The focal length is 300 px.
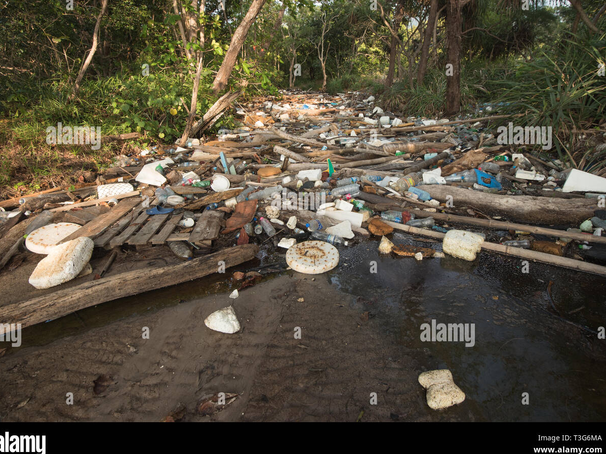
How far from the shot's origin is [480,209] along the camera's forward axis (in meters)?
3.85

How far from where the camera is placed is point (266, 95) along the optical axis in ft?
40.5

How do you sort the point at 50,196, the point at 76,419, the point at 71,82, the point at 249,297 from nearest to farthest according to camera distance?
the point at 76,419 → the point at 249,297 → the point at 50,196 → the point at 71,82

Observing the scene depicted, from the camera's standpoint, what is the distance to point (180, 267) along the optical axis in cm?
278

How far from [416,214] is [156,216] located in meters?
3.26

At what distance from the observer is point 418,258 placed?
3102 millimetres

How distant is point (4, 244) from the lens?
10.6 ft

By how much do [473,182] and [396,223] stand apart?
1.66 metres

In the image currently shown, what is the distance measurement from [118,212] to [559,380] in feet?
14.8

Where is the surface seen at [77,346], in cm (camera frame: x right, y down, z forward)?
(-163, 86, 217)

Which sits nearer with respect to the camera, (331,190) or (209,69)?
(331,190)

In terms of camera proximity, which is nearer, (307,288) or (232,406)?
(232,406)

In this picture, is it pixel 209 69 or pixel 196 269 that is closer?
pixel 196 269

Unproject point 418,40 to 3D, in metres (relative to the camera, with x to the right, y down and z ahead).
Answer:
(4.48, -7.25, 11.73)

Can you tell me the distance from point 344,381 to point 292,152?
4.40 m

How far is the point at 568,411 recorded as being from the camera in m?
1.68

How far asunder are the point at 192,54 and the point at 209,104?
1139 mm

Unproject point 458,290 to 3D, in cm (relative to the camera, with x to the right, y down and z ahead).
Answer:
(135, 55, 265)

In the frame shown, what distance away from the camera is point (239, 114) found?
8918mm

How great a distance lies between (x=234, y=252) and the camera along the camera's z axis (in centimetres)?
303

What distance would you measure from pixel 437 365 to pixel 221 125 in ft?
23.5

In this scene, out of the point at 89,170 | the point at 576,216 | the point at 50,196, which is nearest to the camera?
the point at 576,216

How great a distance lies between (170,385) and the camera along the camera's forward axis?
1.86m
